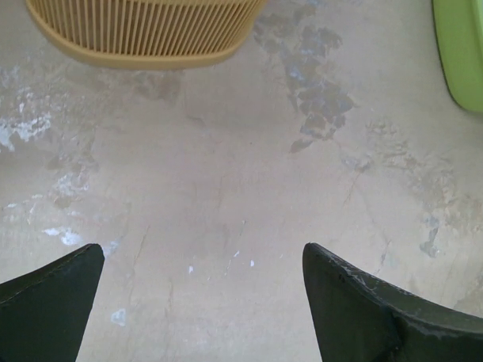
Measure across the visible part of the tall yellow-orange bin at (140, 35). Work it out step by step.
Real size ≈ 20.1 cm
Opposite edges: (45, 34), (247, 34)
Size in pixels = 247 − 45 = 202 px
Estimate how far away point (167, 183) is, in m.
0.363
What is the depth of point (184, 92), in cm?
37.4
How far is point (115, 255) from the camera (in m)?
0.342
